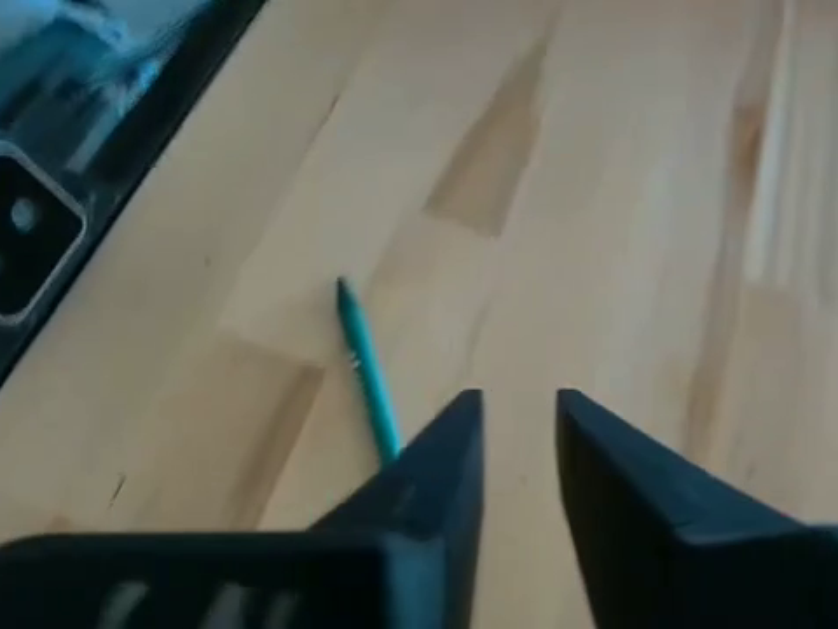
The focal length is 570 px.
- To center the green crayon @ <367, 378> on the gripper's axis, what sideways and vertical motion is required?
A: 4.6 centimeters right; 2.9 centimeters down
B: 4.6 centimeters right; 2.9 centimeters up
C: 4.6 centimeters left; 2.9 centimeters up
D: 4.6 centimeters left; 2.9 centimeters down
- D: 4.6 centimeters left; 2.9 centimeters down
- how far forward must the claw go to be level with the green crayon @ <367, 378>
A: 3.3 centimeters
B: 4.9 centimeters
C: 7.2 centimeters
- C: 7.2 centimeters
